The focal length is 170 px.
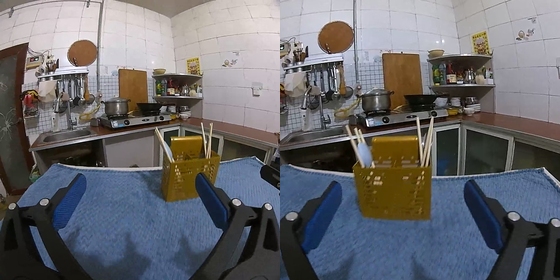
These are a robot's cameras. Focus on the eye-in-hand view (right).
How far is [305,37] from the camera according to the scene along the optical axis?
1.135m

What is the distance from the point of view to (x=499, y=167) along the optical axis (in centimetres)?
116.4

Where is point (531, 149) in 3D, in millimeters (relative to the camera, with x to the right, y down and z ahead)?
(722, 68, 917)

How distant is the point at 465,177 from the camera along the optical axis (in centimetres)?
50.5

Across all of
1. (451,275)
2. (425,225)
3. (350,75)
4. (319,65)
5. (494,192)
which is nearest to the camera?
(451,275)

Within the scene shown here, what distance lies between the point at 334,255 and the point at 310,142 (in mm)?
908

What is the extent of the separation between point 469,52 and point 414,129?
1352 mm

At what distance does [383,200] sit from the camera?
12.72 inches

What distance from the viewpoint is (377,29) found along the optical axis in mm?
1463

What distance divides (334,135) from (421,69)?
1.213 metres

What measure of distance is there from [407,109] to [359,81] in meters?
0.549

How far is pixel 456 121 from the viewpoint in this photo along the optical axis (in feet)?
4.691

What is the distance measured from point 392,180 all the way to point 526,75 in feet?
5.235

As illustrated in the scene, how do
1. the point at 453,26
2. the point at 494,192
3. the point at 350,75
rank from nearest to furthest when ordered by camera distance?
the point at 494,192 < the point at 350,75 < the point at 453,26

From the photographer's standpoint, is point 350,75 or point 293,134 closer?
point 293,134

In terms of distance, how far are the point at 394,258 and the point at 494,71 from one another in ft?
6.148

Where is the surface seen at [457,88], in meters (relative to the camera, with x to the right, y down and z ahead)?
(0.462, -0.604, 1.937)

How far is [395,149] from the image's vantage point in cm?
37.2

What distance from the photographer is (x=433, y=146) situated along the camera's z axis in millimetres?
1384

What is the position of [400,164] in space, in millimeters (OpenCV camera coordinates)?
(-43, 55, 382)

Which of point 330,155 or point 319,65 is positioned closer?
point 330,155

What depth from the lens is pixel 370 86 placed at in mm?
1573
